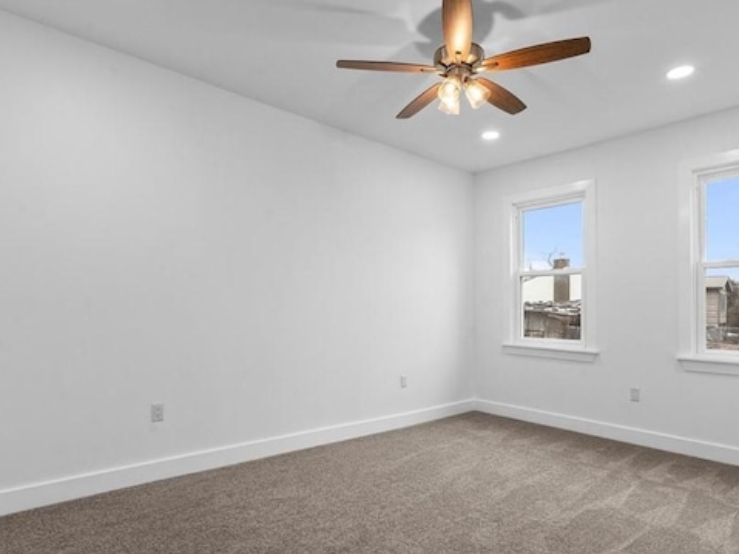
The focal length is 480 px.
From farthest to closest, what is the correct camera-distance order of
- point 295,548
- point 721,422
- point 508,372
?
1. point 508,372
2. point 721,422
3. point 295,548

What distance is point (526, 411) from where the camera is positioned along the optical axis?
472cm

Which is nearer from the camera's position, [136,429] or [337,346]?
[136,429]

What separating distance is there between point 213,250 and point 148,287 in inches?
19.9

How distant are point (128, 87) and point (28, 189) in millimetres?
880

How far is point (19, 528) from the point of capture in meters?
2.48

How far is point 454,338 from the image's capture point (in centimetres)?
516

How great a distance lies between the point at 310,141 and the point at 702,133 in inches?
123

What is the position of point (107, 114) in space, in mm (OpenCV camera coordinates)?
(-1593, -983, 3097)

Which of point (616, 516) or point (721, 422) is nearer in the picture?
point (616, 516)

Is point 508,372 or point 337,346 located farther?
point 508,372

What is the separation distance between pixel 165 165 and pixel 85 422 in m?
1.67

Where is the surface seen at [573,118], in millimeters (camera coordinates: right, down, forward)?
(1635, -1268, 3804)

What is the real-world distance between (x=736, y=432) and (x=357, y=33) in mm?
3805

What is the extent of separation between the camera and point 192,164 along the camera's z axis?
3435mm

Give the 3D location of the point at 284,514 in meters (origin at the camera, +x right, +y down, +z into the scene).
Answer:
(-0.46, 1.30, 2.62)

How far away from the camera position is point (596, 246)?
431 centimetres

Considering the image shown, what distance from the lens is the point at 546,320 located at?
4842 millimetres

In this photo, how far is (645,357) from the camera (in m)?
3.91

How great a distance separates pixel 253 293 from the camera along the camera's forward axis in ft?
12.1

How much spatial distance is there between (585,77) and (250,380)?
3152 mm

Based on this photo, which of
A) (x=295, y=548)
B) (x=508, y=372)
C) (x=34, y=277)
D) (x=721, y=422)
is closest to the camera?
(x=295, y=548)

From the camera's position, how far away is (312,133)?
4095mm
